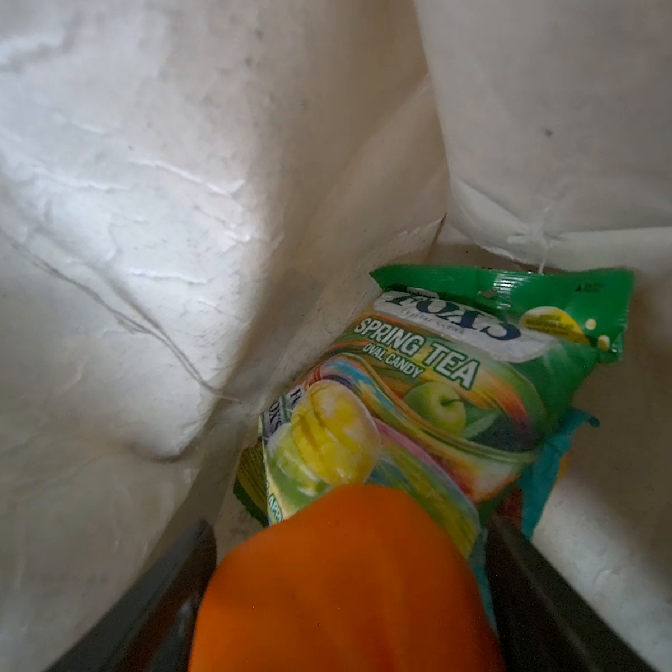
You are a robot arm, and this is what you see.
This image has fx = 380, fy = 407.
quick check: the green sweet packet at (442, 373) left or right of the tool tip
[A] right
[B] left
[A]
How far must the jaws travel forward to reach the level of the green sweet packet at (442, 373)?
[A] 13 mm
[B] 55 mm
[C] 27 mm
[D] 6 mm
[B]
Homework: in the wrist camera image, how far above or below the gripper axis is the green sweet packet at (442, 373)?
10 mm up.
